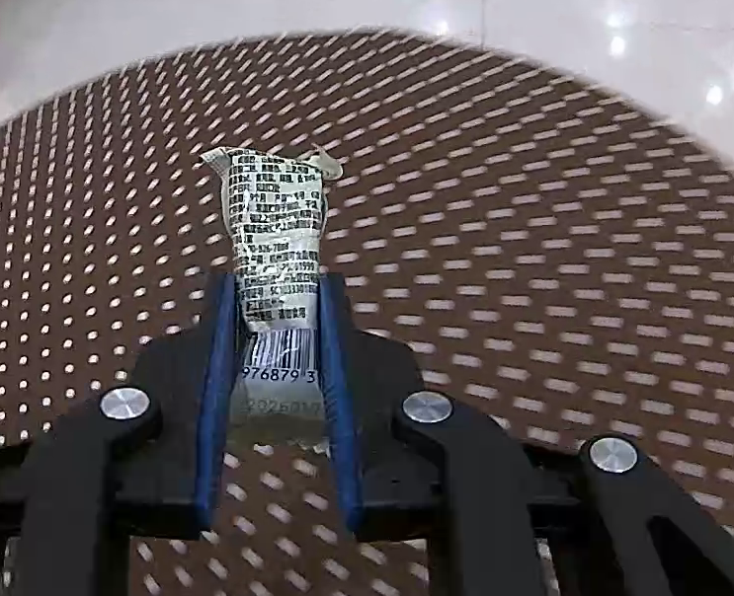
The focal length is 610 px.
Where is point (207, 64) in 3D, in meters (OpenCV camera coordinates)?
(-0.083, -0.122, 0.298)

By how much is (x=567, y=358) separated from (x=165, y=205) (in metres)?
0.17

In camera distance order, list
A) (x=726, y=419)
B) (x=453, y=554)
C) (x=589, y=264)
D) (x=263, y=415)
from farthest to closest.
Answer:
1. (x=589, y=264)
2. (x=726, y=419)
3. (x=263, y=415)
4. (x=453, y=554)

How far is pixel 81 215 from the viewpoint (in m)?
0.26

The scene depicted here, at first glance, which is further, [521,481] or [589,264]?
[589,264]

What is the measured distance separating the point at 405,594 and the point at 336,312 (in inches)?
3.58

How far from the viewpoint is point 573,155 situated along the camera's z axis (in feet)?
0.72

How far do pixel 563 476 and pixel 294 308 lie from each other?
0.204 feet

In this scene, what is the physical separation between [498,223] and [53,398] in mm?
173

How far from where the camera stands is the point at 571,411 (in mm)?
170

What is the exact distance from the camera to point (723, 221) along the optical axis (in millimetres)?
188

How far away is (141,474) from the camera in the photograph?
0.246 feet

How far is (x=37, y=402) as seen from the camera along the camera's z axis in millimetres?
207

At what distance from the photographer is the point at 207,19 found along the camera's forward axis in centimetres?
166.4

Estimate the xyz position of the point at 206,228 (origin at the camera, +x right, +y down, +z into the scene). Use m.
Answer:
(-0.063, -0.027, 0.237)

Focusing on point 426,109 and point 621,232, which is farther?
point 426,109

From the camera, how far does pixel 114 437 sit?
0.08 meters

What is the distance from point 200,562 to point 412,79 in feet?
0.69

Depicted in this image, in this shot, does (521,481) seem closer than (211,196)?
Yes

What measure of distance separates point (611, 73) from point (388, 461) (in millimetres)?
1369

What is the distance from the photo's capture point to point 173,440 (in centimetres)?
8.0

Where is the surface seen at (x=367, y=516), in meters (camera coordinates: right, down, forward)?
(0.001, 0.028, 0.074)

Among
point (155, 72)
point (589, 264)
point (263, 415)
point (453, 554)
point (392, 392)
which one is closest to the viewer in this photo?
point (453, 554)
